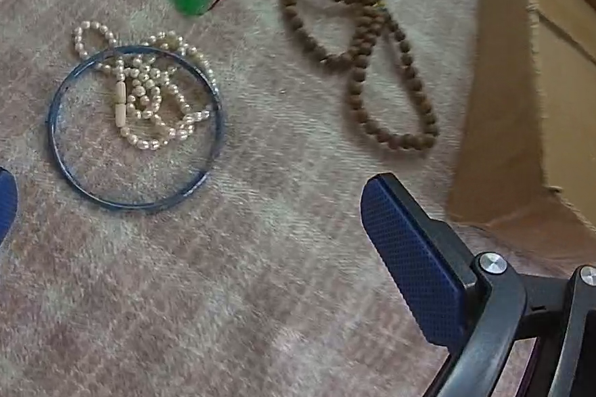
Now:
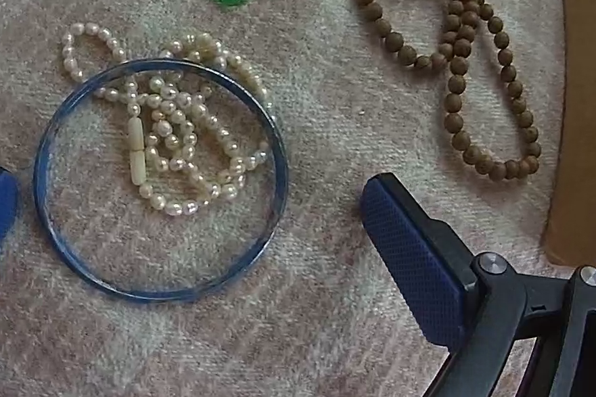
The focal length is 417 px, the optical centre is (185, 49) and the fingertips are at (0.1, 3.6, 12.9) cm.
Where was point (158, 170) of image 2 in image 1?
[134, 119]
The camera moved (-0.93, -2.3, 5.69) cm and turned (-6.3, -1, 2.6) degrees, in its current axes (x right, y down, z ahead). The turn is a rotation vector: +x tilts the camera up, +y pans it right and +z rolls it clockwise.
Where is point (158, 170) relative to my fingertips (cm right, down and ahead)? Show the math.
Same point in image 1: (134, 119)
Lens distortion: small
Without the rotation = (134, 119) rotated by (6.3, 1, -2.6) degrees = (144, 74)
Disparity in y = 74 - 170 = -96 px
Pixels from centre = 74 - 49 = 25 px
Depth = (focal length * move down - pixels from centre * move ahead) / disparity = (417 * (-2.3) - 25 * 5.69) / (-96) = (-959.1 - 142.25) / (-96) = -1101.35 / (-96) = 11.5 cm
Right of the camera = (x - centre x) * depth / focal length = (158 - 185) * 11.5 / 417 = -0.7 cm
Down from the camera = (y - centre y) * depth / focal length = (170 - 49) * 11.5 / 417 = 3.3 cm
Offset = (right, down, depth) - fingertips = (-0.7, 3.3, 11.5) - (0.1, 3.6, 12.9) = (-0.8, -0.3, -1.4) cm
Would closing now pinch that exact spot? yes
